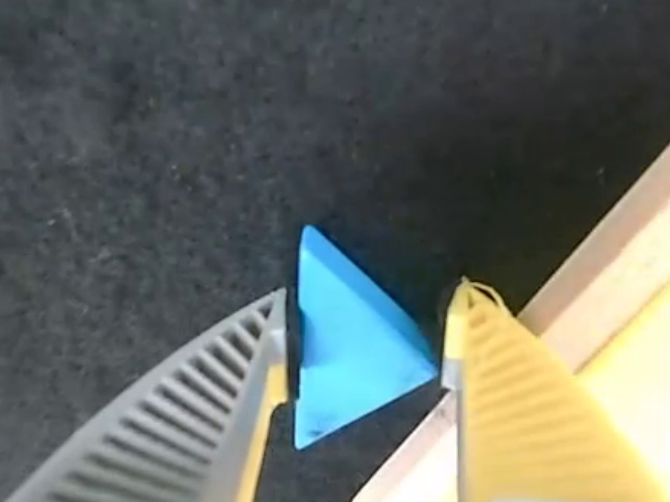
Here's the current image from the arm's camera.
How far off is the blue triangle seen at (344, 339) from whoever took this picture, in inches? 4.3 inches.
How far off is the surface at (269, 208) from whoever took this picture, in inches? 4.1 inches.
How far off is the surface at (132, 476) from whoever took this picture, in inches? 3.4 inches.
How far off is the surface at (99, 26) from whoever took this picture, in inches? 3.6 inches.
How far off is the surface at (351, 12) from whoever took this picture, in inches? 3.4 inches.
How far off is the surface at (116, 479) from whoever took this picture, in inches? 3.3 inches.
